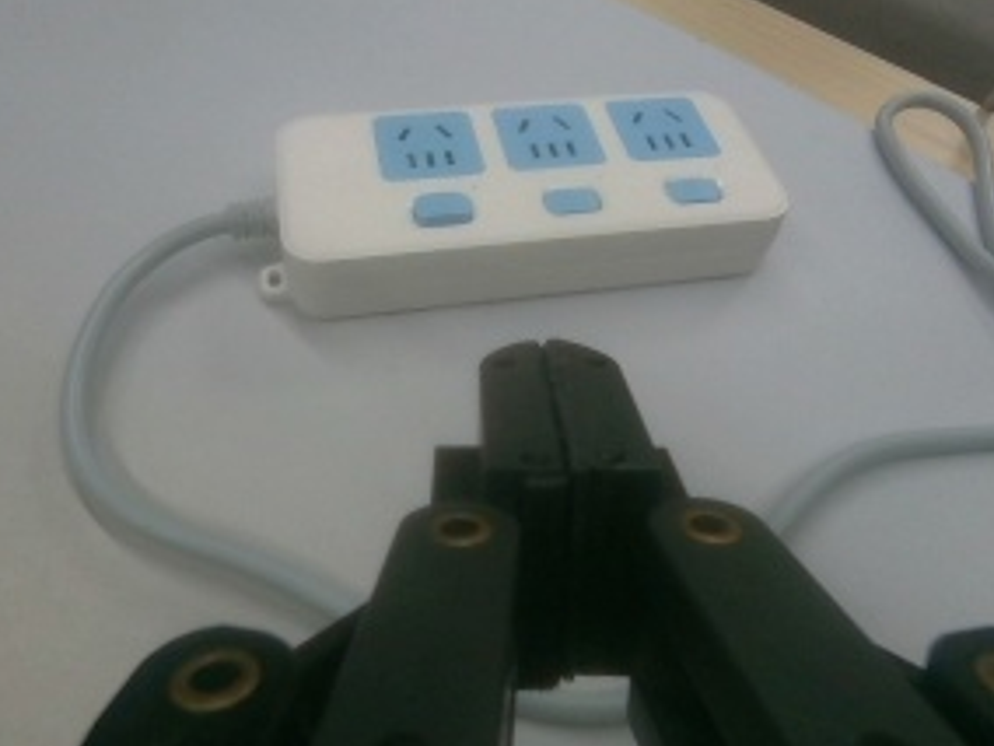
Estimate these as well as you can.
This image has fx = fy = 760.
What is the depth value of the power strip? Use cm. 24.3
Actual length of the power strip, please. Use cm. 16.4
